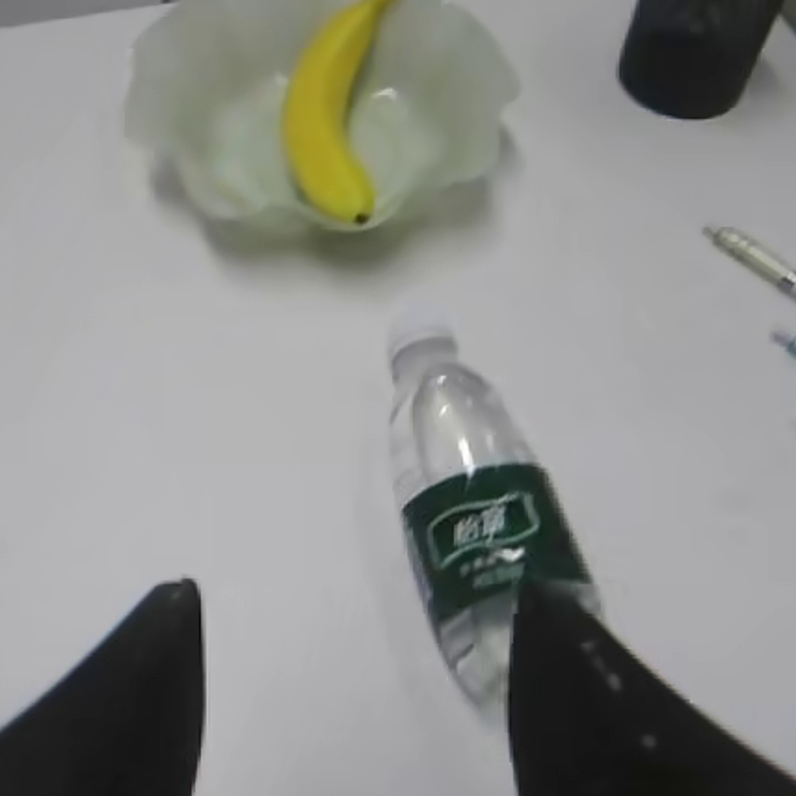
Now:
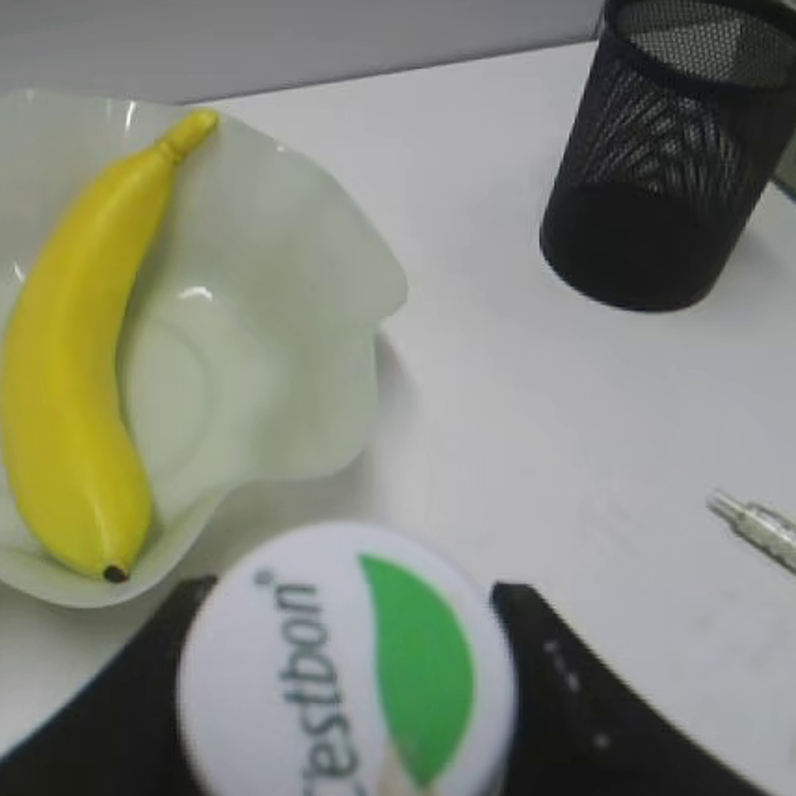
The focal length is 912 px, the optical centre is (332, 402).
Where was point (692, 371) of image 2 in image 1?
[709, 155]
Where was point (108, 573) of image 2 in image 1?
[358, 217]
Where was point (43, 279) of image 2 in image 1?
[305, 77]
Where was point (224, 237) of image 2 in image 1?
[407, 58]
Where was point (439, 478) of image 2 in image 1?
[533, 207]
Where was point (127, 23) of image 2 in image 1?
out of view
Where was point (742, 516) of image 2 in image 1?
[719, 233]
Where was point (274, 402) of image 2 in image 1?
[435, 159]
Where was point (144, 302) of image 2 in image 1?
[355, 99]
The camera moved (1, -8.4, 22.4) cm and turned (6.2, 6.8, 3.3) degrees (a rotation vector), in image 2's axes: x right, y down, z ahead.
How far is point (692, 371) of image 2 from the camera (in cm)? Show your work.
In image 1: (709, 155)
Lens distortion: small
Corrected for the turn = (709, 155) rotated by (-6.2, -6.8, -3.3) degrees = (570, 249)
Parallax in x = 570 - 692 = -122 px
Pixels from centre = 570 - 332 = 238 px
Depth = (focal length * move right - pixels from centre * move ahead) / parallax = (912 * 1 - 238 * 22.4) / (-122) = (912 - 5331.2) / (-122) = -4419.2 / (-122) = 36.2 cm
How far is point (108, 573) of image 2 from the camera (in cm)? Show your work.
In image 1: (358, 217)
Lens distortion: small
Corrected for the turn = (358, 217) rotated by (-6.2, -6.8, -3.3) degrees = (242, 319)
Parallax in y = 319 - 573 = -254 px
Pixels from centre = 319 - 402 = -83 px
Depth = (focal length * move down - pixels from centre * move ahead) / parallax = (912 * (-8.4) - (-83) * 22.4) / (-254) = (-7660.8 - (-1859.2)) / (-254) = -5801.6 / (-254) = 22.8 cm
